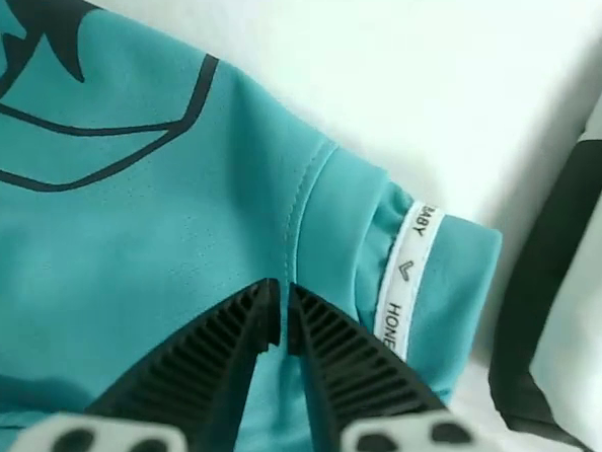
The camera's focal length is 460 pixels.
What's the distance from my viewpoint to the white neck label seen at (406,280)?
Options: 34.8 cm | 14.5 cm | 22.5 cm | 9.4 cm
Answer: 14.5 cm
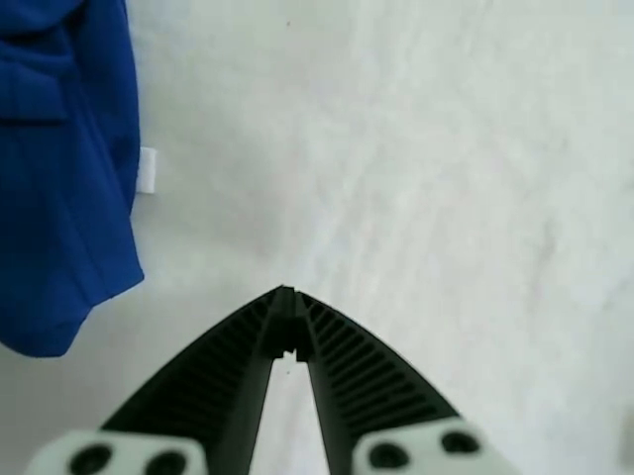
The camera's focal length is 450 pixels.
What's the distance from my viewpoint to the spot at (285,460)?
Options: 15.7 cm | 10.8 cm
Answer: 15.7 cm
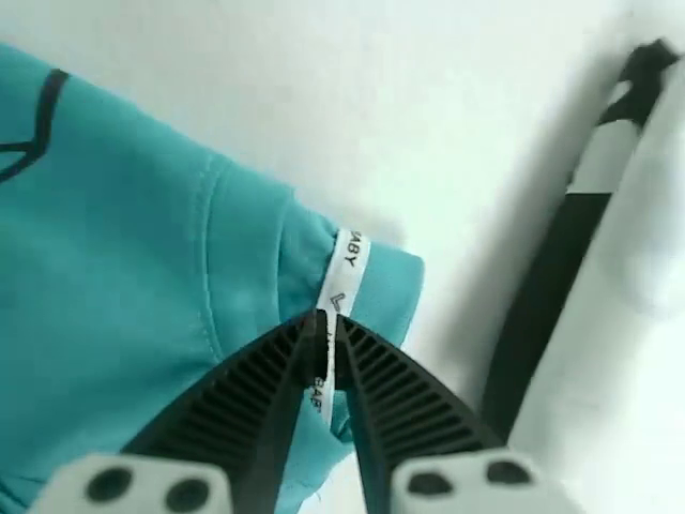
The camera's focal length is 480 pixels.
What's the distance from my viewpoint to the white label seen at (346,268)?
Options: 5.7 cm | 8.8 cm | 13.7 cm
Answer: 13.7 cm
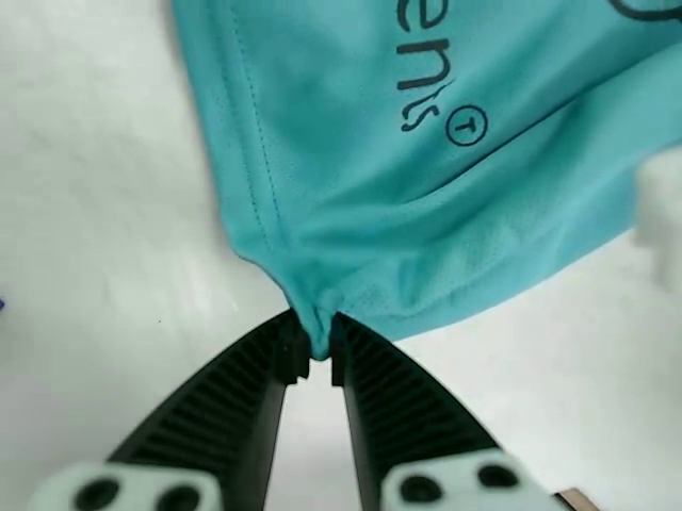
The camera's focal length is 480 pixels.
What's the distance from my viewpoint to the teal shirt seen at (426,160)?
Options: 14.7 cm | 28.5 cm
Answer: 14.7 cm
